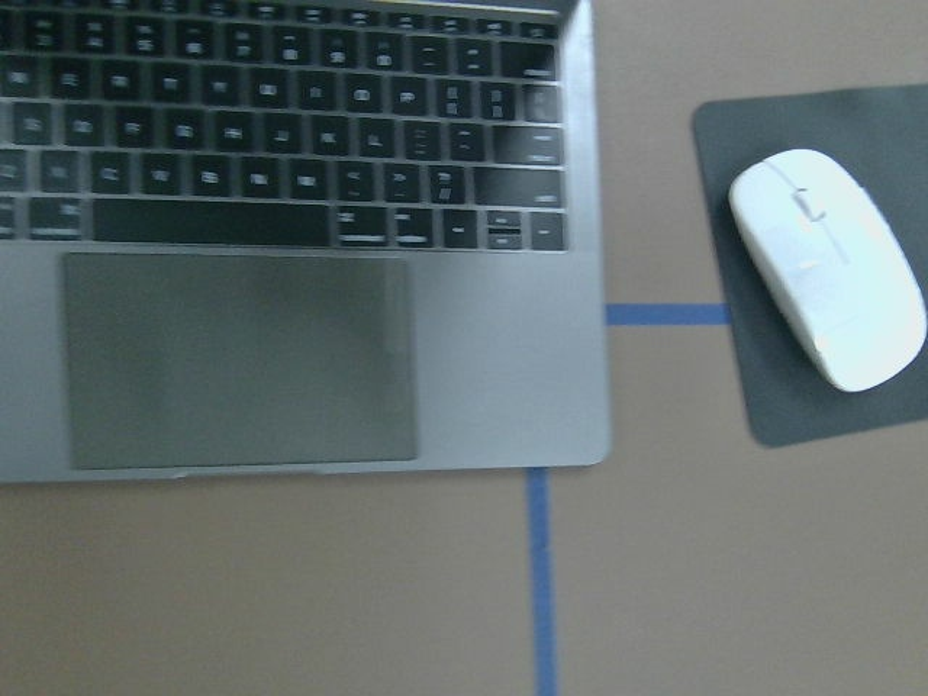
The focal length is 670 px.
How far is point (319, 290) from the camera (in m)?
0.276
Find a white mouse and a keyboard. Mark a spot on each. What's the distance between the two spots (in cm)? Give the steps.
White mouse: at (830, 260), depth ≈ 28.8 cm
Keyboard: at (166, 122), depth ≈ 27.0 cm
Offset in the image plane ≈ 28.1 cm
Depth offset = 28.8 - 27.0 = 1.8 cm
Straight-line distance = √(offset in the image plane² + depth offset²) = √(28.1² + 1.8²) = 28.2 cm
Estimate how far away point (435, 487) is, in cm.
28.8
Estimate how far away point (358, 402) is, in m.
0.280
